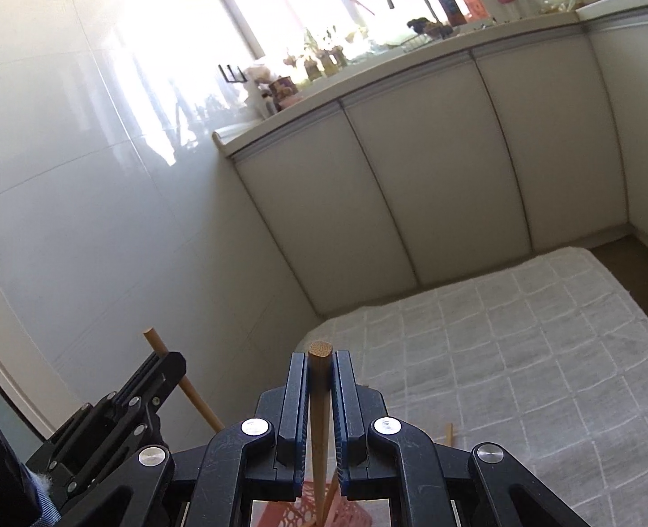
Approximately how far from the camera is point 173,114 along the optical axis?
78.7 centimetres

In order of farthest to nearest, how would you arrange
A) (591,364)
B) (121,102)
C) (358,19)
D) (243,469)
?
(358,19), (121,102), (591,364), (243,469)

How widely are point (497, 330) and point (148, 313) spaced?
615mm

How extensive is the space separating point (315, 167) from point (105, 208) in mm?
578

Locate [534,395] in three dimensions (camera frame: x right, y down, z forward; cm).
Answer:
(24.8, 15.2, 31.4)

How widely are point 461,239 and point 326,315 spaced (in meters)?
0.539

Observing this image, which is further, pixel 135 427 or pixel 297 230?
pixel 297 230

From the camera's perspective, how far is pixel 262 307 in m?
0.920

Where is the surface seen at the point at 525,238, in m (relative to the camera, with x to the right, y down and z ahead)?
(0.602, -0.077, 0.867)

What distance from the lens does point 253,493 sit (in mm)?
55

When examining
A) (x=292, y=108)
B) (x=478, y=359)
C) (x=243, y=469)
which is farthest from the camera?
(x=292, y=108)

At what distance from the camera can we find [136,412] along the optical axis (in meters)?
0.142

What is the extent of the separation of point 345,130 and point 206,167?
0.398 m

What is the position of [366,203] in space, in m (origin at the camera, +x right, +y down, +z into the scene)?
(0.122, -0.172, 0.948)

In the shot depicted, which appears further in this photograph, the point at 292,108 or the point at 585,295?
the point at 292,108

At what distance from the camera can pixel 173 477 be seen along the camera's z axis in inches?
1.95

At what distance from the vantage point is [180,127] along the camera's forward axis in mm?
806

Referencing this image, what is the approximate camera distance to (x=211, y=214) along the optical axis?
2.748 feet

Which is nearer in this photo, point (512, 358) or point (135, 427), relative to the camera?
point (135, 427)

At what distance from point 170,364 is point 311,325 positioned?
0.961m

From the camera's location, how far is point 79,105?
1.681 ft

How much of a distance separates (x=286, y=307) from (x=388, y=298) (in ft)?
1.093

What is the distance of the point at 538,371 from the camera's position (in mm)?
336
